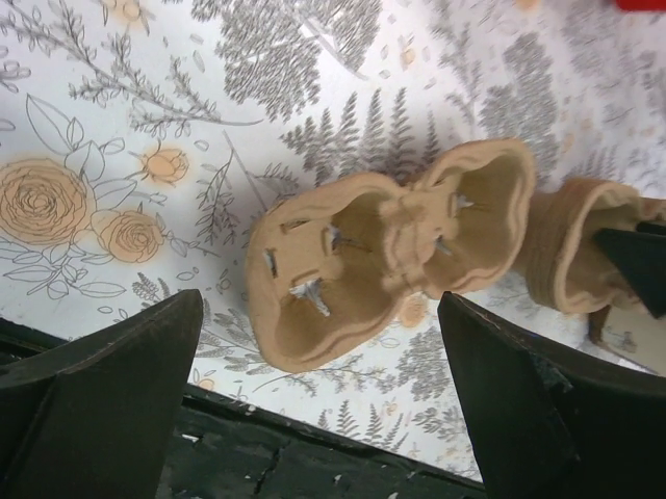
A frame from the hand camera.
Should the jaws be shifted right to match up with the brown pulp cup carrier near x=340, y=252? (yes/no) yes
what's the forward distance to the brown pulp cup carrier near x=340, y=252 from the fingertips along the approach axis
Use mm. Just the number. 88
